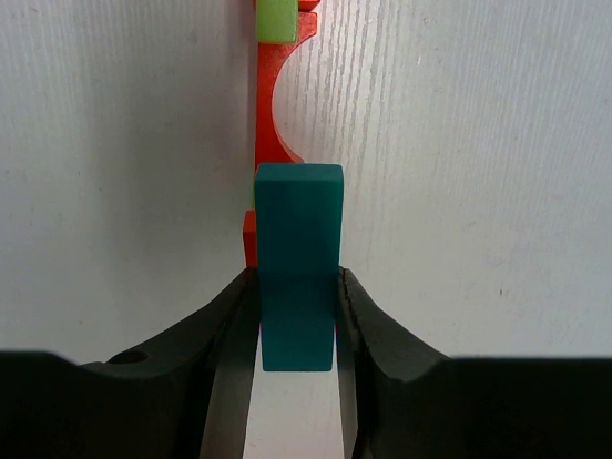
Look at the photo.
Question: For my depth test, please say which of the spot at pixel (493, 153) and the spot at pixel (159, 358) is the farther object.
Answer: spot at pixel (493, 153)

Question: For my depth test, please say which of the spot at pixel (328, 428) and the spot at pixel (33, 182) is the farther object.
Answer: spot at pixel (328, 428)

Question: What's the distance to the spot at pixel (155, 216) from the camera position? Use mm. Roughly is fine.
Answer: 227

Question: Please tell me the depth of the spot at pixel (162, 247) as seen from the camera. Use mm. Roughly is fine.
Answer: 234

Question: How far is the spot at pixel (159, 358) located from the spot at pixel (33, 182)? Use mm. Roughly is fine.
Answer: 185

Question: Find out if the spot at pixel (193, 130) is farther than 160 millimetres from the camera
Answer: Yep.

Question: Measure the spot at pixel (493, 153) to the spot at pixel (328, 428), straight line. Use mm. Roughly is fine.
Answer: 205

